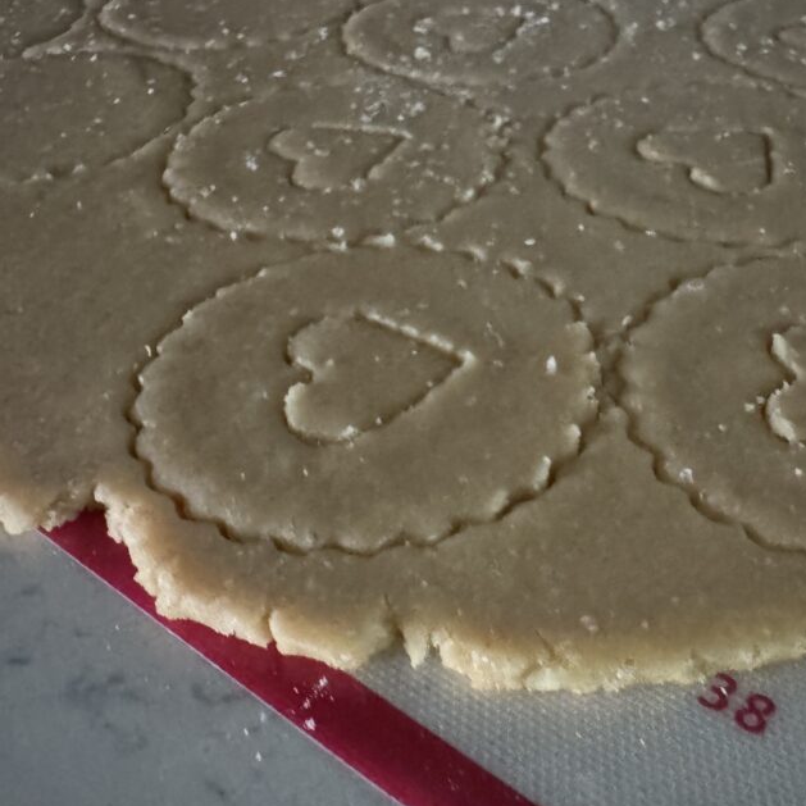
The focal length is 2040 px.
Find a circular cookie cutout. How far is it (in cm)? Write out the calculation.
Location: (367, 401)
Endpoints: (139, 429), (595, 370)
Size in the image = √((595 − 139)² + (429 − 370)²) = 460 px
Real size ≈ 5.8 cm
Depth = focal length × real size / size in the image = 2040 × 5.8 / 460 = 25.7 cm
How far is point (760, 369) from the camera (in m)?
0.262
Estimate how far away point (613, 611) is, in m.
0.230
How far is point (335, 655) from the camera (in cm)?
22.9
